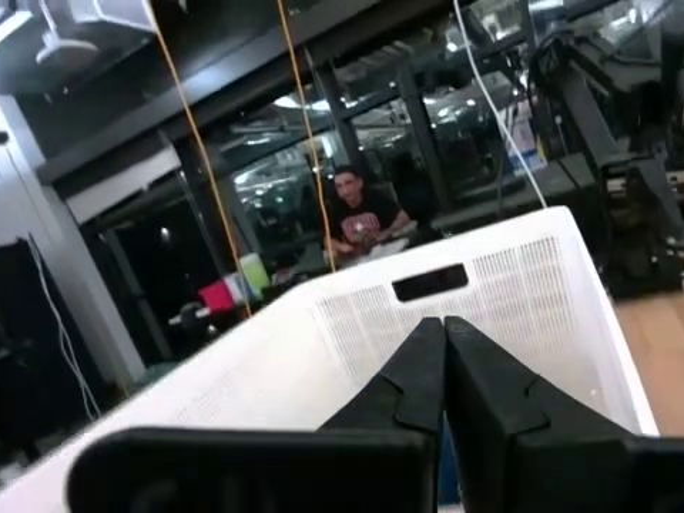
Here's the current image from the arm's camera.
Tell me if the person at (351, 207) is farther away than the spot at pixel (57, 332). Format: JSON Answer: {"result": false}
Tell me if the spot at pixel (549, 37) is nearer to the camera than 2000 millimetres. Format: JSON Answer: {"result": true}
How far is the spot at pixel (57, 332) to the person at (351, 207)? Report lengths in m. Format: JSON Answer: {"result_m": 2.612}
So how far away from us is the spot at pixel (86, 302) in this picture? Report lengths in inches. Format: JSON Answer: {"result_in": 161.0}
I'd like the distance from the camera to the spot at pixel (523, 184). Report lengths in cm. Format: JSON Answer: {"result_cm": 107.6}
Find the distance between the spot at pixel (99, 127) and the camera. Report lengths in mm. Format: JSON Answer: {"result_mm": 3726}
